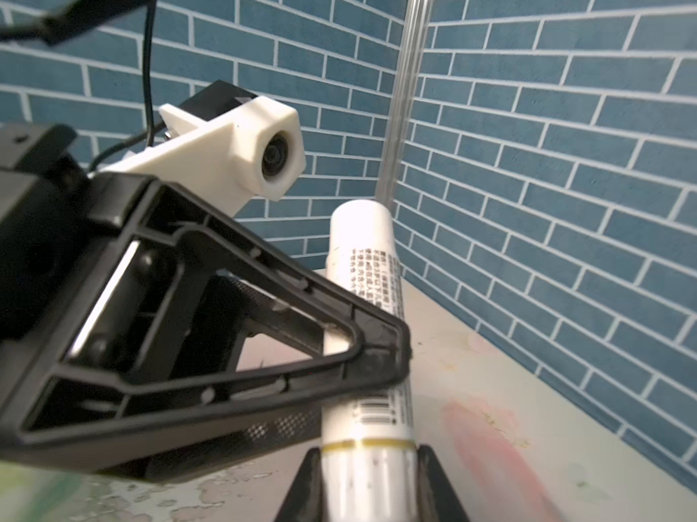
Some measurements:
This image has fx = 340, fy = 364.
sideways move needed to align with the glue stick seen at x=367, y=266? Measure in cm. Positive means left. -0.2
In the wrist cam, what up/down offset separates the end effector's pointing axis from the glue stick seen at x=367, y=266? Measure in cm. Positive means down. -4.0
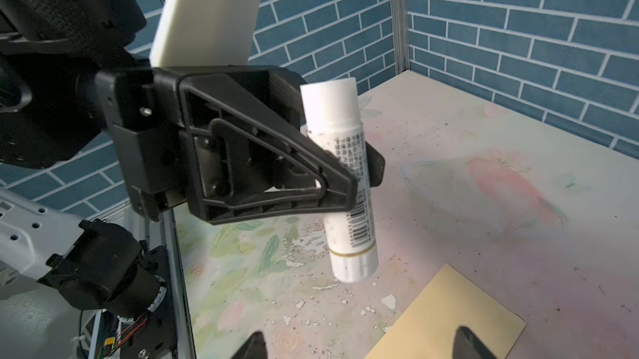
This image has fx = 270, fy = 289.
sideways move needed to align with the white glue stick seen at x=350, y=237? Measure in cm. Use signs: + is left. 0.1
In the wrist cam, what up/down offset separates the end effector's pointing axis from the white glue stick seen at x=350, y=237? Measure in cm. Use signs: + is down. -1.6
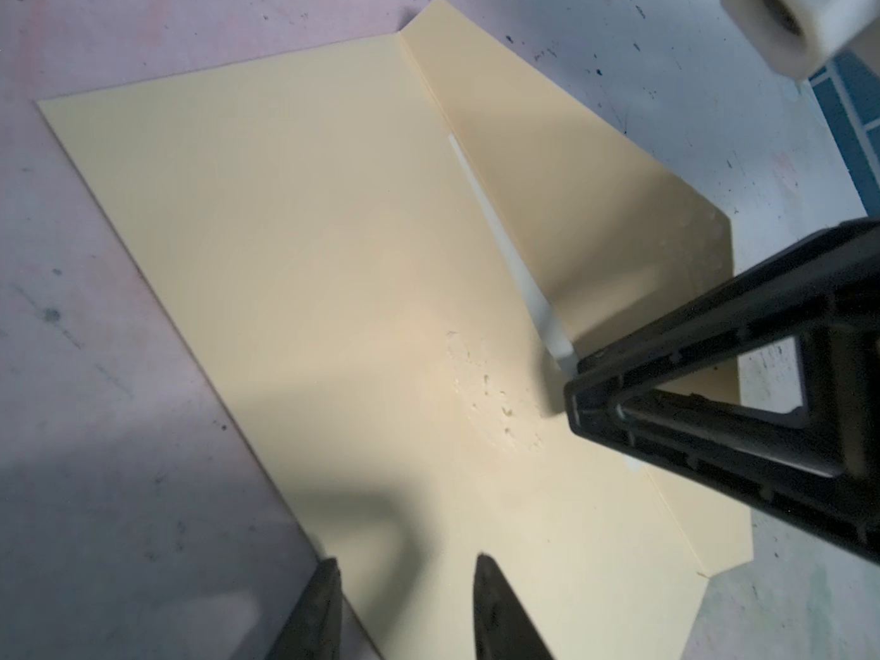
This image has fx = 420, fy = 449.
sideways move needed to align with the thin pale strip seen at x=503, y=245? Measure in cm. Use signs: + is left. -3.7
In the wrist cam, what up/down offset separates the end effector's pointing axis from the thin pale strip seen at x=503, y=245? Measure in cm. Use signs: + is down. -4.5
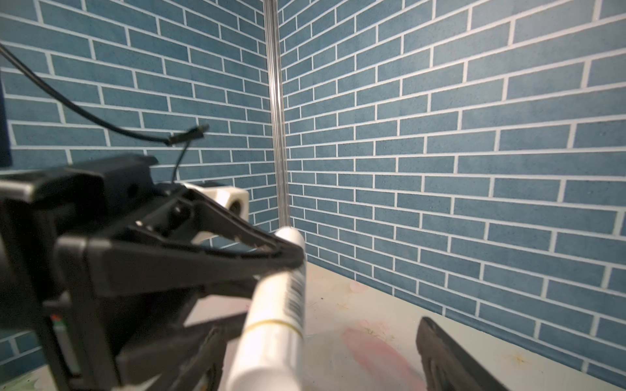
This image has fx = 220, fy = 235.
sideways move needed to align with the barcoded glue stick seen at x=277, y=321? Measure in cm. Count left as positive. 1.5
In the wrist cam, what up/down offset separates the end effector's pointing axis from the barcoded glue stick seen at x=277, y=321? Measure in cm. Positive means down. -0.9
